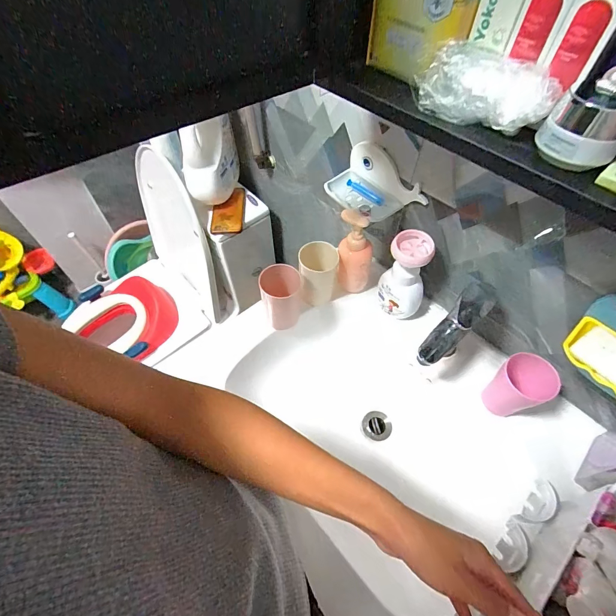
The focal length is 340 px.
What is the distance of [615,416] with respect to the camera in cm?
49.6

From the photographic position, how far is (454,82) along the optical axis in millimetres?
329

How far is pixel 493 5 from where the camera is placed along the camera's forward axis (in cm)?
30.9

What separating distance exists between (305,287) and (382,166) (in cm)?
24.2

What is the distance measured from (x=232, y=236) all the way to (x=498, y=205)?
56.5 centimetres

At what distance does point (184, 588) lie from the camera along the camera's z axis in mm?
224

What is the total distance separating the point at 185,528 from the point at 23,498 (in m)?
0.132

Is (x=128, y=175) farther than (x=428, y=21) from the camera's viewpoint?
Yes

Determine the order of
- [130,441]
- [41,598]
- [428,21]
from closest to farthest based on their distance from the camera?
1. [41,598]
2. [130,441]
3. [428,21]

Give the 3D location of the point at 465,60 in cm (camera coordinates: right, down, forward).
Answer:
(14.9, -23.4, 32.3)

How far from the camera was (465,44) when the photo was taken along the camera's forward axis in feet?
1.082

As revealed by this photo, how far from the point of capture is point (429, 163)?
48.4 centimetres

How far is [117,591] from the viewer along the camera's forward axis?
18.2 cm

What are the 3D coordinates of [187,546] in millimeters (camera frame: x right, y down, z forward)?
(-88, 174, 249)

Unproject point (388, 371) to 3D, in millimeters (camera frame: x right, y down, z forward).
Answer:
(163, 129, 691)

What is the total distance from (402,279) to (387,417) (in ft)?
0.940

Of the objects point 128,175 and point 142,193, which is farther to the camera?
point 128,175

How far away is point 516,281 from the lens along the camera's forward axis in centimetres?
49.4

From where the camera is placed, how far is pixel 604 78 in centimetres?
26.5

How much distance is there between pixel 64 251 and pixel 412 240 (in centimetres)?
140.9

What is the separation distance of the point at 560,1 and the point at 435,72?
0.101 meters

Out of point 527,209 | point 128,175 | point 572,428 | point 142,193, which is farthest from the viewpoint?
point 128,175

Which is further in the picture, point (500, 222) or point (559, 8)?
point (500, 222)
